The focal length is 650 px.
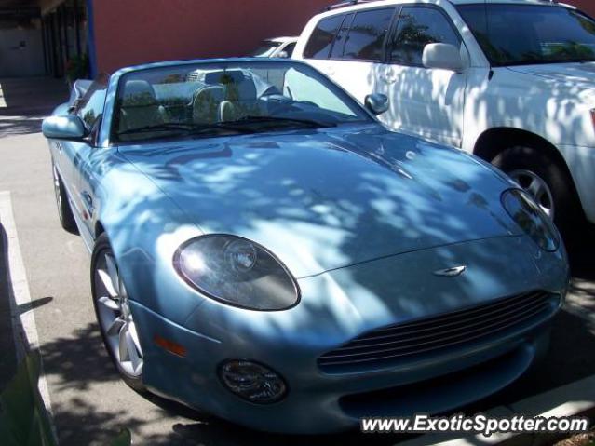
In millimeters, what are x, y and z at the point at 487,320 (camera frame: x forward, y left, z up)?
(2581, -753, -387)

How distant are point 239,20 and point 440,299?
513 inches

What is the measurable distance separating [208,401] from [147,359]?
1.10 ft

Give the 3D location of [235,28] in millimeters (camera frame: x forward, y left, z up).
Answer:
(14478, 1386, 4322)

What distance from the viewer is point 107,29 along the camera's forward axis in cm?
1332

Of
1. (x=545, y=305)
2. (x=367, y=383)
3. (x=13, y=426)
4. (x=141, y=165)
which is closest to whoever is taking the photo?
(x=13, y=426)

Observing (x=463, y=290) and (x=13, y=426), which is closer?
(x=13, y=426)

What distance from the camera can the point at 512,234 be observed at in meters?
2.87

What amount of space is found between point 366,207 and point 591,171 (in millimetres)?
1941

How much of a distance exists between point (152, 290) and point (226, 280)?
0.31 meters

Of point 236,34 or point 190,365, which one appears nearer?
point 190,365

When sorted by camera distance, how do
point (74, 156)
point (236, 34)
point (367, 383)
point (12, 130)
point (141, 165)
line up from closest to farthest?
point (367, 383) < point (141, 165) < point (74, 156) < point (12, 130) < point (236, 34)

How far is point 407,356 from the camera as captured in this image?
243cm

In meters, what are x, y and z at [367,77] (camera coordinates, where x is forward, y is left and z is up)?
(6.10, -0.65, 1.36)

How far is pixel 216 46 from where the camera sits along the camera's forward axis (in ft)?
47.1

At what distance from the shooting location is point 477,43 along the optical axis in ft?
16.7

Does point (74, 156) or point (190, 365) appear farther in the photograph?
point (74, 156)

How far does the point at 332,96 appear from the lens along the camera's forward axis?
14.7 feet

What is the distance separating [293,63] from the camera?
464cm

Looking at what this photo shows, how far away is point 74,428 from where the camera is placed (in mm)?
2848

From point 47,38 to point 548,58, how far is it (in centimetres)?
2719

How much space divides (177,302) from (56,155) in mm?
3241

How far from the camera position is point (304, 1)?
14.9 meters
